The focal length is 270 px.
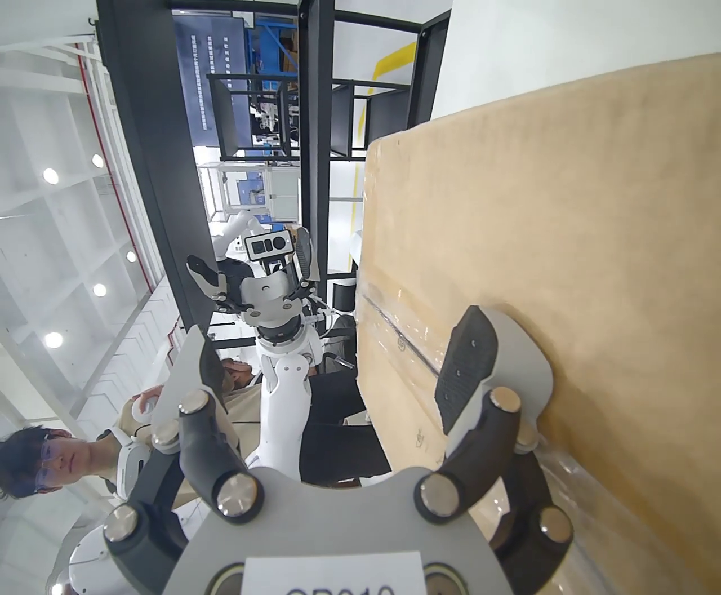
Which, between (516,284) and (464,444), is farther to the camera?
(516,284)

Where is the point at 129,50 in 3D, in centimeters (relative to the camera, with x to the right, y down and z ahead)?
(-36.9, -40.1, 40.8)

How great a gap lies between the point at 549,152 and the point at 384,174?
0.105 meters

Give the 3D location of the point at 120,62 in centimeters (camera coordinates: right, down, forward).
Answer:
(-36.6, -36.2, 39.1)

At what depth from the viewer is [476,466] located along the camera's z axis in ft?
0.197

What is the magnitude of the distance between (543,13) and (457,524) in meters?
0.358

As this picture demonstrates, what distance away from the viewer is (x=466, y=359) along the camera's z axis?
0.086 metres

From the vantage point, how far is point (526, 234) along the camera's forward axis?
8.6cm

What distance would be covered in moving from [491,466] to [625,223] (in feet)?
0.220

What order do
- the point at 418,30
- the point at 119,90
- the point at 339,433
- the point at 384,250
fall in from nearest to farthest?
the point at 384,250 → the point at 119,90 → the point at 418,30 → the point at 339,433

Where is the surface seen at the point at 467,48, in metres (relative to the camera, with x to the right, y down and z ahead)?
(0.139, -0.292, 0.308)

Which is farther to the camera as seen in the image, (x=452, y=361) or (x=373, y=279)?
(x=373, y=279)

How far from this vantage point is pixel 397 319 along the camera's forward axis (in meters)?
0.173

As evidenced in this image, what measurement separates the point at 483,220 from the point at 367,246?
4.82 inches

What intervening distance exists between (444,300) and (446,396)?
5.0cm

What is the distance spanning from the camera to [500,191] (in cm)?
9.2

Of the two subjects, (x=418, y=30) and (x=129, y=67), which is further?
(x=418, y=30)

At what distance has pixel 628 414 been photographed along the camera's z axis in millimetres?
65

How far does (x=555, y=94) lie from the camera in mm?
72

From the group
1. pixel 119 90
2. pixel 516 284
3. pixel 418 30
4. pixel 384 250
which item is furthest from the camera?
pixel 418 30

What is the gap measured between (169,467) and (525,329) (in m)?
0.110

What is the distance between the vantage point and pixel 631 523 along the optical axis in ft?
0.211

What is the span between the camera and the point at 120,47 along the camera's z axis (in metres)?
0.384
